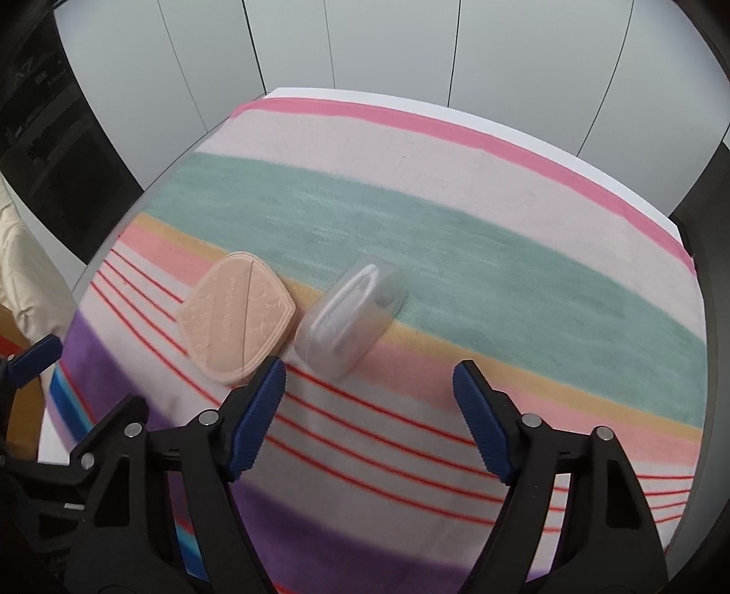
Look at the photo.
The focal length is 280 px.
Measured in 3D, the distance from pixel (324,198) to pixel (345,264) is 0.054 m.
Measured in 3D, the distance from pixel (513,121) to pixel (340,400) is 0.954 m.
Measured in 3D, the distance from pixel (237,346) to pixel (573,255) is 0.203 m.
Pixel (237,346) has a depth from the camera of 0.114 m.
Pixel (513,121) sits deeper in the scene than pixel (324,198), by 0.523 m.
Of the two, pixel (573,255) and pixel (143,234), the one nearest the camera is pixel (573,255).
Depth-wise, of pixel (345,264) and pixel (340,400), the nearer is pixel (340,400).
